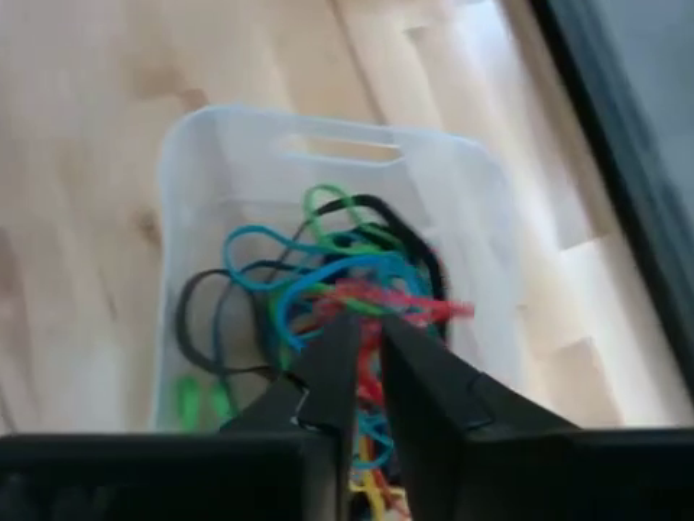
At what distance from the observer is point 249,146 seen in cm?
25.3

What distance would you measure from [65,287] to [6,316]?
0.027 m

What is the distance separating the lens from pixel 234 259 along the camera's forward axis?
0.238 m

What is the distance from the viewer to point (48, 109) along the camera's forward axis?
22.7cm

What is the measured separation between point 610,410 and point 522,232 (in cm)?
12.1

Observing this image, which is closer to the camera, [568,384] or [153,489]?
[153,489]

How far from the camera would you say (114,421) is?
21.3 cm

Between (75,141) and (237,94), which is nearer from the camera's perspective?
(75,141)

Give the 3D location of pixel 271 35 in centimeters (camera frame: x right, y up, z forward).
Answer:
(-4.4, 12.9, 26.8)

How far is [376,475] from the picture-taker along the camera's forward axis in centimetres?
19.4

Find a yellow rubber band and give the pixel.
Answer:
[372, 495]

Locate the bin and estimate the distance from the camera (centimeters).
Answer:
[307, 138], 26.4 centimeters

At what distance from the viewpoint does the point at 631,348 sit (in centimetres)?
30.2

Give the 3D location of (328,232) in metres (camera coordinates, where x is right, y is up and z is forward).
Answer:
(-0.009, 0.014, 0.232)

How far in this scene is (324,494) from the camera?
3.6 centimetres

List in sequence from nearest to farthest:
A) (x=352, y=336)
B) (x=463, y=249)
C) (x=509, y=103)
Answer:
(x=352, y=336) → (x=463, y=249) → (x=509, y=103)

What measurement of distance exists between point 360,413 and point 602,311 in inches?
7.53

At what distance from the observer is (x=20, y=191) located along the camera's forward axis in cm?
21.7

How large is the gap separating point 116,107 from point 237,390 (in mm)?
155
